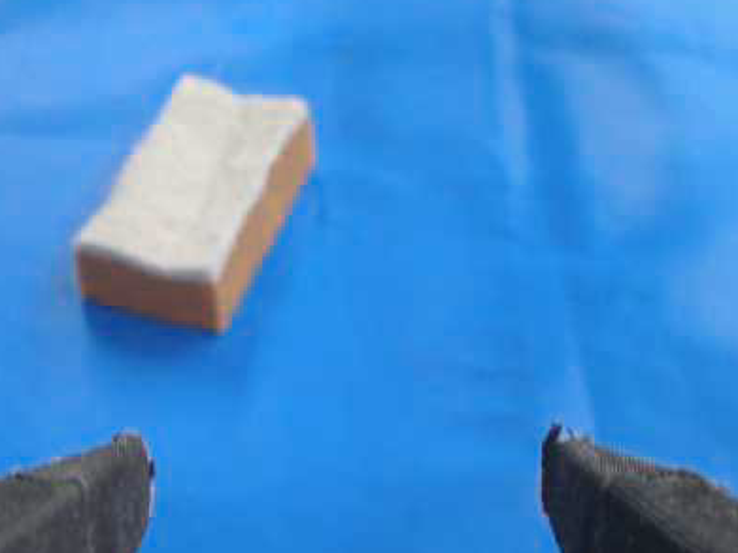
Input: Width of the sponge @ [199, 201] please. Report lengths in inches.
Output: 2.5
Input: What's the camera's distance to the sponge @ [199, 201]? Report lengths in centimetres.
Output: 44.8
